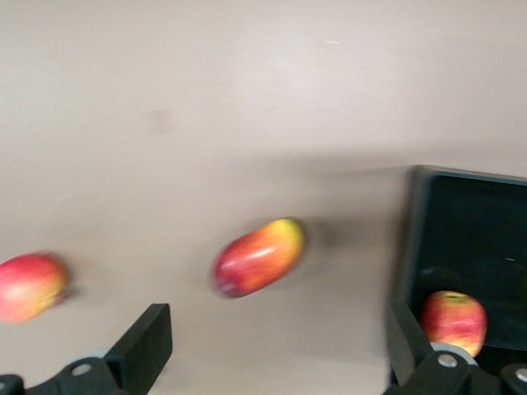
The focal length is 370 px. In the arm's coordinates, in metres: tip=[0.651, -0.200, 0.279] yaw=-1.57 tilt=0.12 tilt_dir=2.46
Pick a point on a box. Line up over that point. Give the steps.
Box: pixel (472, 224)
Spot straight below the gripper: (314, 179)
Gap right in the picture ≈ 0.190 m
Gap up in the picture ≈ -0.057 m
Picture right, in the arm's axes = (cos(yaw), sin(yaw)) = (cos(-1.57), sin(-1.57)) = (0.001, -1.000)
Picture up, in the arm's axes = (-sin(yaw), cos(yaw)) = (1.000, 0.001)
Move = gap right × picture right + gap up × picture up = 0.190 × (0.001, -1.000) + (-0.057) × (1.000, 0.001) = (-0.057, -0.190) m
Goal = tip + move = (0.651, -0.200) + (-0.057, -0.190) = (0.594, -0.390) m
Distance to move = √((-0.057)² + (-0.190)²) = 0.198 m
Already lined up (within 0.02 m)? 0.198 ≥ 0.02, so no
